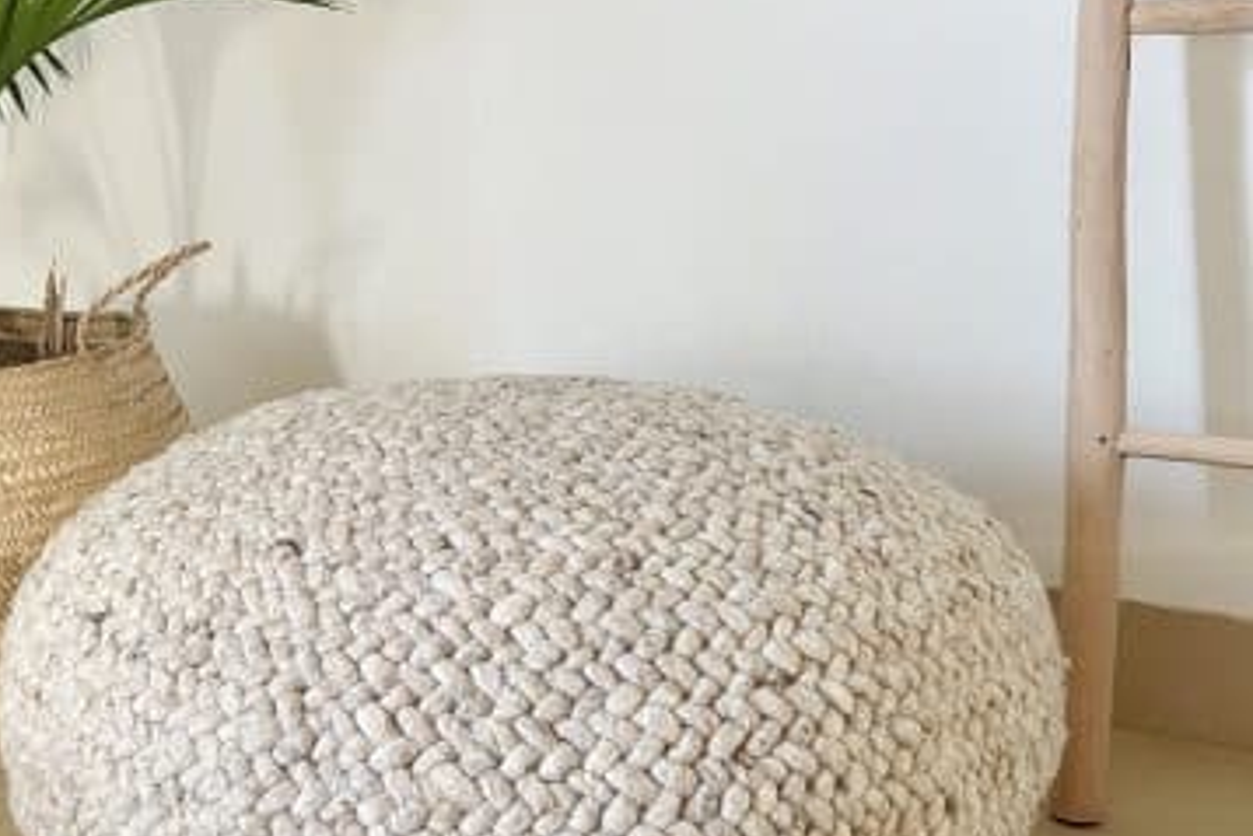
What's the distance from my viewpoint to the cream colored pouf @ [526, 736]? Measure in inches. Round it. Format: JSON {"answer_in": 65}
